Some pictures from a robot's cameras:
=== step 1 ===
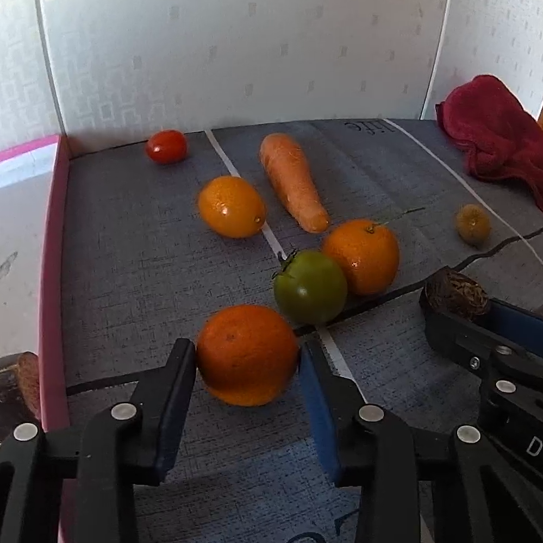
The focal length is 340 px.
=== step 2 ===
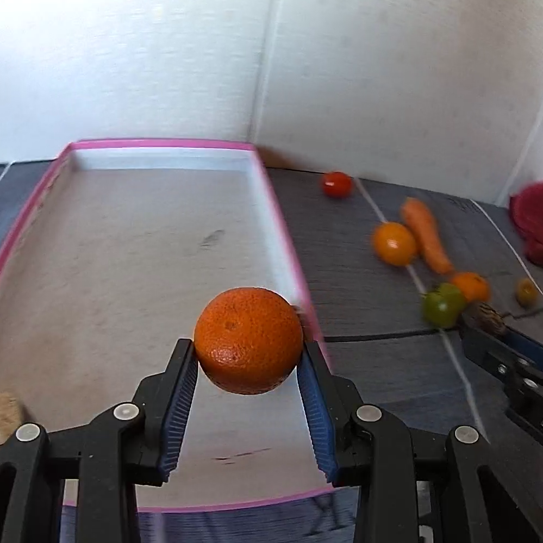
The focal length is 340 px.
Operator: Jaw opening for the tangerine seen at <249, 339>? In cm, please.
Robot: 3.8
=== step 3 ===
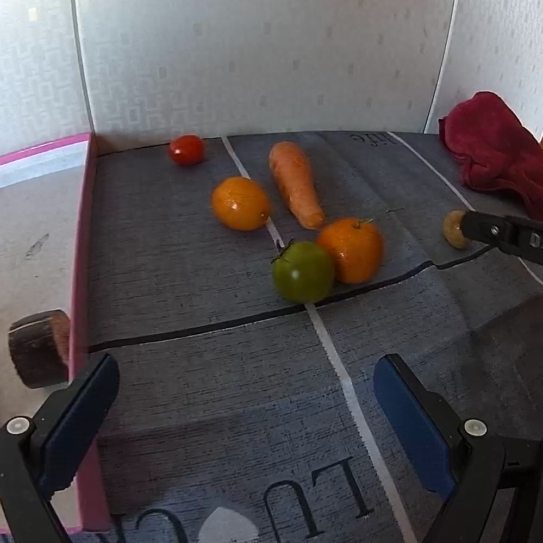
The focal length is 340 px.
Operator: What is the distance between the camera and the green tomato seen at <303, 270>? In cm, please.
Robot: 16.4
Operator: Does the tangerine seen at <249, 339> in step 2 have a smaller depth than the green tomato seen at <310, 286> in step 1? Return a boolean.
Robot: True
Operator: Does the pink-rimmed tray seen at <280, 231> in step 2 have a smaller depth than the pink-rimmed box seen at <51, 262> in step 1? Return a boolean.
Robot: False
